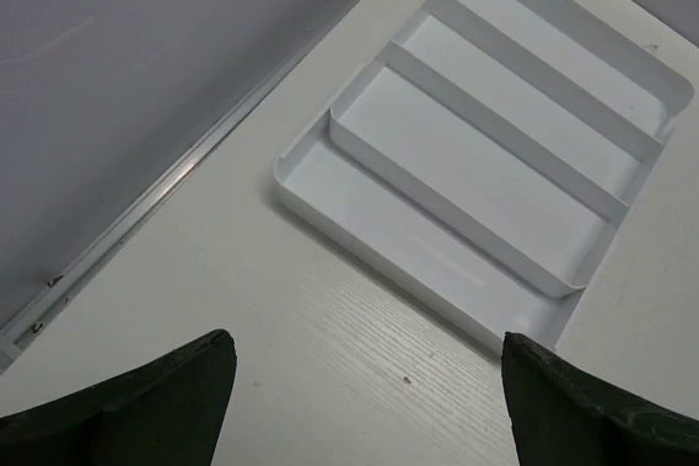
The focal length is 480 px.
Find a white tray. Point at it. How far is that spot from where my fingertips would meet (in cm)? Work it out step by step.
Where the fingertips would meet: pixel (366, 341), depth ~ 14.9 cm
White tray: pixel (511, 117), depth ~ 46.9 cm
Forward = object depth - fingertip depth = 46.9 - 14.9 = 32.0 cm
Right of the fingertips ~ 13.0 cm
Down from the fingertips ~ -18.3 cm
Total distance = sqrt(forward**2 + right**2 + down**2) = sqrt(32.0**2 + 13.0**2 + (-18.3)**2) = 39.1 cm
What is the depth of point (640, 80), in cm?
49.8
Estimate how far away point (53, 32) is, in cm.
28.2
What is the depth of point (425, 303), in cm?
41.2
